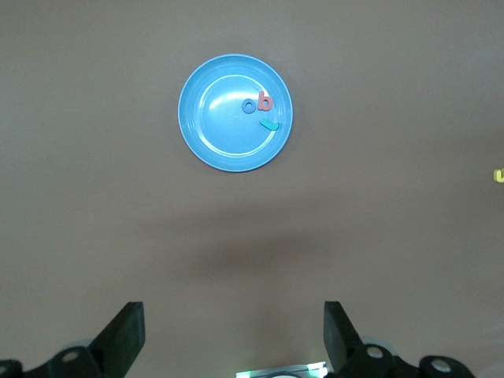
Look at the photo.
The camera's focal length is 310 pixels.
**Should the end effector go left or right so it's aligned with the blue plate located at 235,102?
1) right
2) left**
2)

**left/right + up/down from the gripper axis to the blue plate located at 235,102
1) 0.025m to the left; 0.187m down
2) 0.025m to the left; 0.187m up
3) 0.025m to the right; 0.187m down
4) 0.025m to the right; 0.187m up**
2)

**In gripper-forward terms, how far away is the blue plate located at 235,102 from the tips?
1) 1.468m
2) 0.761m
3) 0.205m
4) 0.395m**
4)

